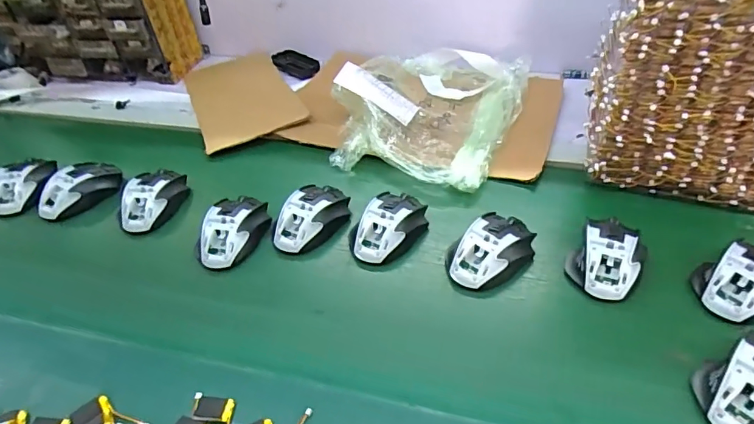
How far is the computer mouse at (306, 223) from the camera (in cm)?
61.6
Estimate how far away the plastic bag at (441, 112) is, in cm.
78.2
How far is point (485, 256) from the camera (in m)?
0.535
